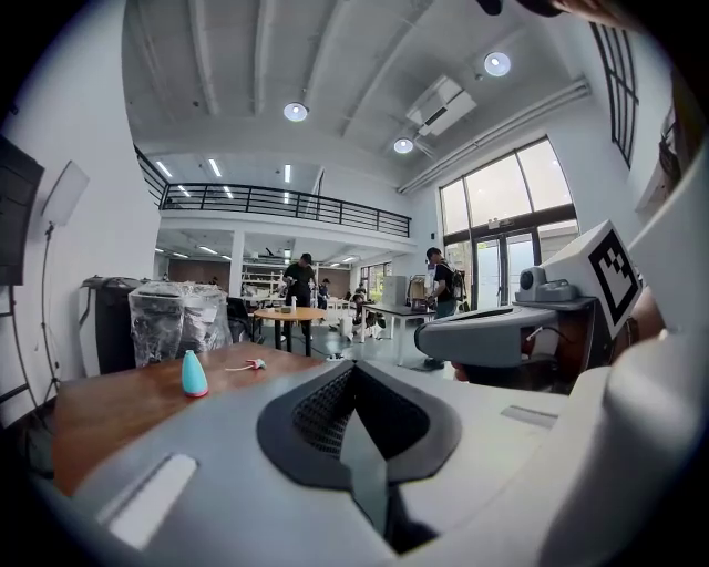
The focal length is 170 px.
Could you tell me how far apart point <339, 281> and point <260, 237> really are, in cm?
303.0

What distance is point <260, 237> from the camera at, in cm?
390.1

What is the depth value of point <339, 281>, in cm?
598.7

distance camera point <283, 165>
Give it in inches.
160.7

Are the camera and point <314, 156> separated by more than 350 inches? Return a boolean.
False

